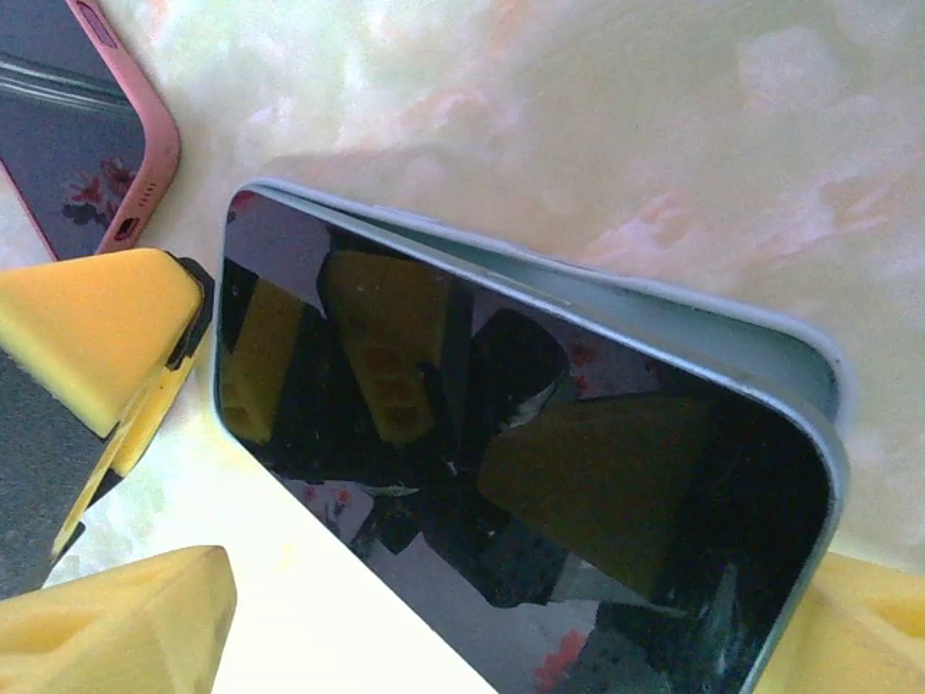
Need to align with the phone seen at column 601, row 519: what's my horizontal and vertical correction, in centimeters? 1.9 cm right / 1.2 cm up
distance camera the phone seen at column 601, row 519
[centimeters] 8.6 cm
